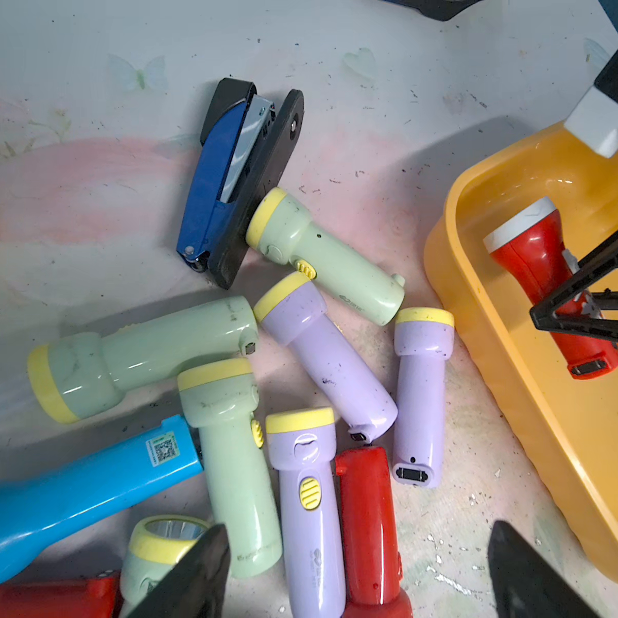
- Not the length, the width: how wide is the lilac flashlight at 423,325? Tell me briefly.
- My estimate is 34 mm.
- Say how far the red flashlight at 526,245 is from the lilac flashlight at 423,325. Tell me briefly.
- That's roughly 84 mm.
